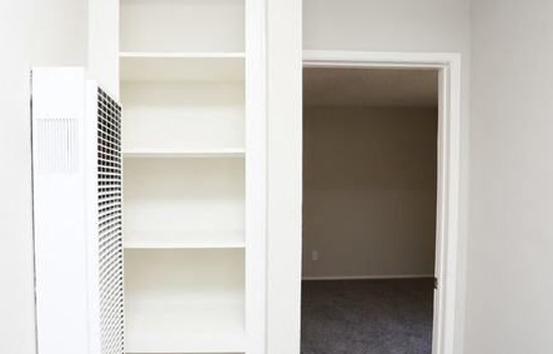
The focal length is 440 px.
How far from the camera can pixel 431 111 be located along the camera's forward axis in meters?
7.00

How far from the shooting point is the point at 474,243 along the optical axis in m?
2.31

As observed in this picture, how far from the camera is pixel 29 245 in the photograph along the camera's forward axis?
1.00 m

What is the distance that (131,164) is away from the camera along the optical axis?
1.91m

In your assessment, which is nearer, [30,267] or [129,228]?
[30,267]

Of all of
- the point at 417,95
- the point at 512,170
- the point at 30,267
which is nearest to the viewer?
the point at 30,267

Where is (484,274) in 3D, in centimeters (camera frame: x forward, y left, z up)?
(222, -102, -48)

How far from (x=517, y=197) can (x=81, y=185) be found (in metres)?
1.80

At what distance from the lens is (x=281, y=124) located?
1.71 meters

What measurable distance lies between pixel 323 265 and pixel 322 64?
4.76m

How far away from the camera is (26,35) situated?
40.4 inches

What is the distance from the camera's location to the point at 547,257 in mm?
1830

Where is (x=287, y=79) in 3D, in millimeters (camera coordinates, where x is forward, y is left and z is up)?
(1718, -40, 368)

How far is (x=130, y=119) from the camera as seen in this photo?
1.91 meters

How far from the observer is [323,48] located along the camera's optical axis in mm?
2317

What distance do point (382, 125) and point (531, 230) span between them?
5092 mm

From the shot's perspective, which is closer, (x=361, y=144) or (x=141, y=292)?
(x=141, y=292)

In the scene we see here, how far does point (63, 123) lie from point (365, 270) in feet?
20.8

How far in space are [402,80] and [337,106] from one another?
1.98 metres

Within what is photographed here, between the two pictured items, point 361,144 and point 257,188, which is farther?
point 361,144

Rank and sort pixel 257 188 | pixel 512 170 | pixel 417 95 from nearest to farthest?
pixel 257 188 < pixel 512 170 < pixel 417 95

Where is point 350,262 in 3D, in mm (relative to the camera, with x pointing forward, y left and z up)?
(6796, -1113, -1301)

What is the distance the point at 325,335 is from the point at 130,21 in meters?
3.48
